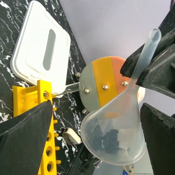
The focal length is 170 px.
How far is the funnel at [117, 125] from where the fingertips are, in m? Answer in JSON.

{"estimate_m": 0.03}

